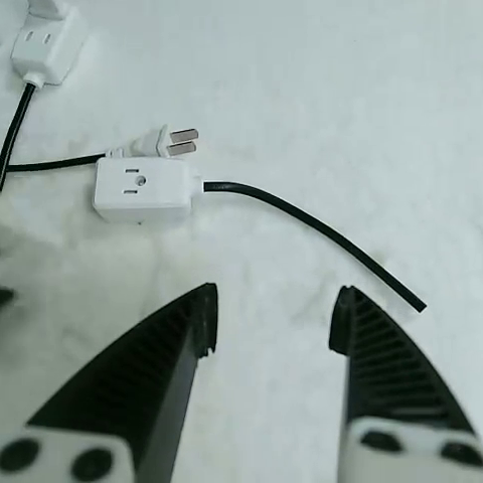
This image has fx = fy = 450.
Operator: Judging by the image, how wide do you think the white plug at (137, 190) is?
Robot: It's about 3.2 cm across.
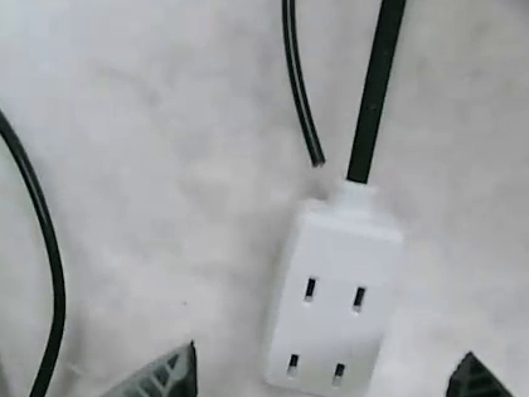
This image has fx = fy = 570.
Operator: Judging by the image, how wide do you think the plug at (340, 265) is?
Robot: It's about 3.0 cm across.
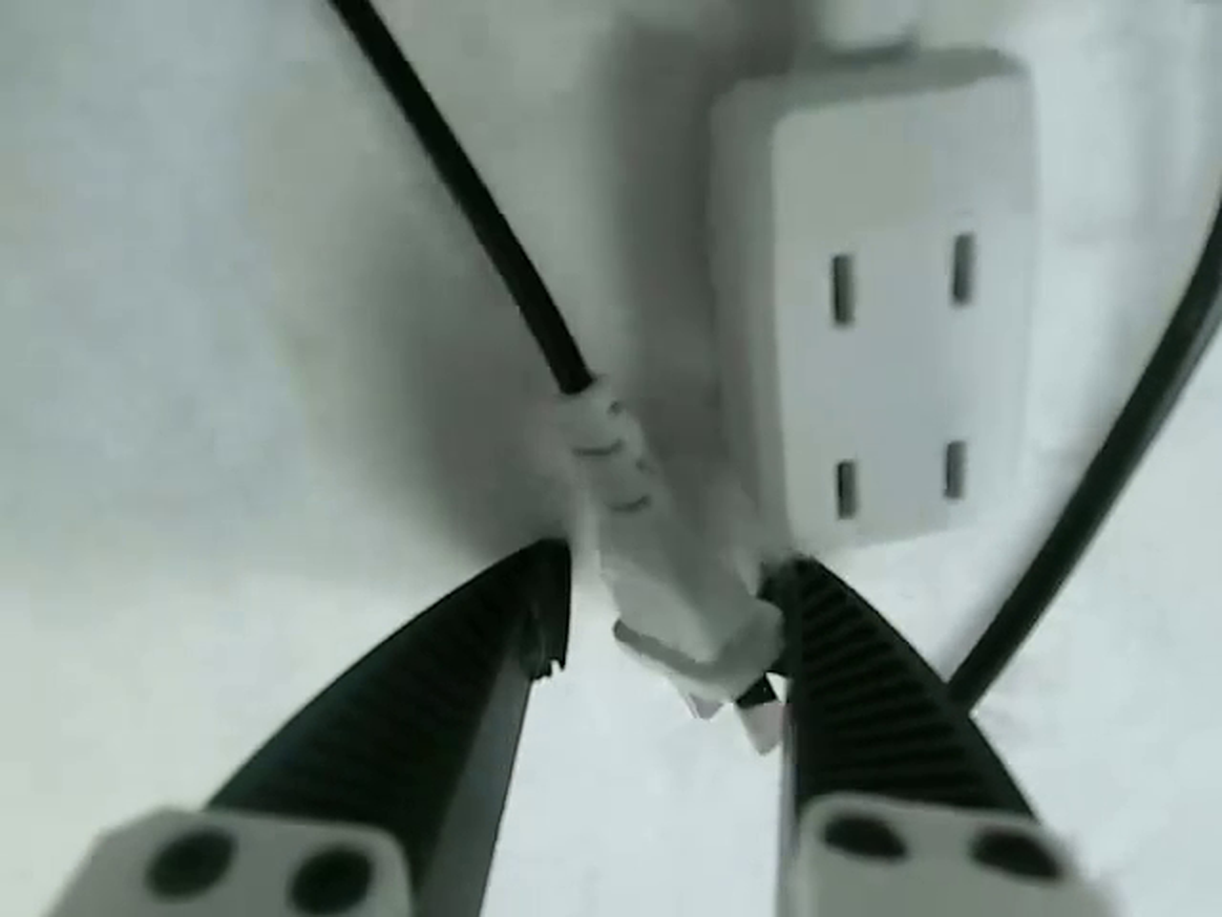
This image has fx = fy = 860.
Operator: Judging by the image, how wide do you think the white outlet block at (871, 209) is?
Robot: It's about 3.7 cm across.
